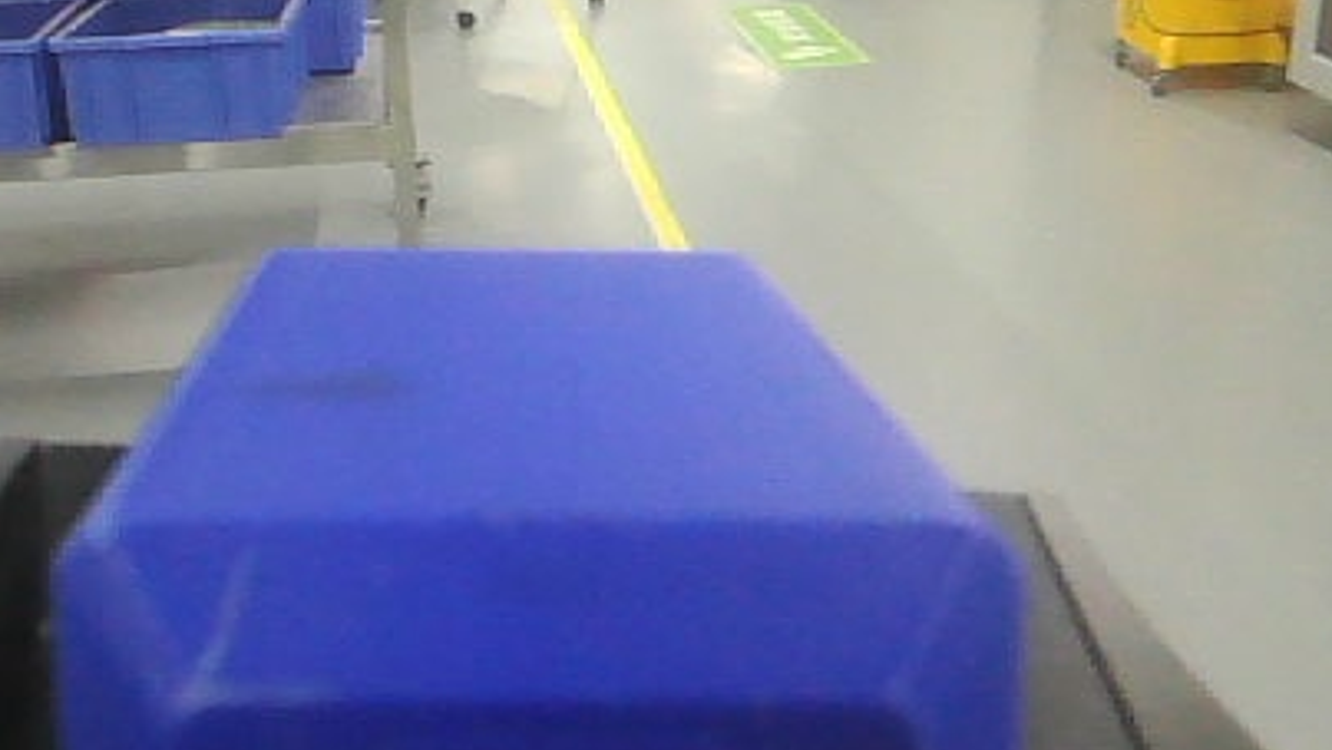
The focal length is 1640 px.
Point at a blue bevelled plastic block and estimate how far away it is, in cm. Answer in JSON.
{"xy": [537, 655], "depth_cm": 6.8}
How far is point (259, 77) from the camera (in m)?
2.375
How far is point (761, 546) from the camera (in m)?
0.072
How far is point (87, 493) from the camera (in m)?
0.103
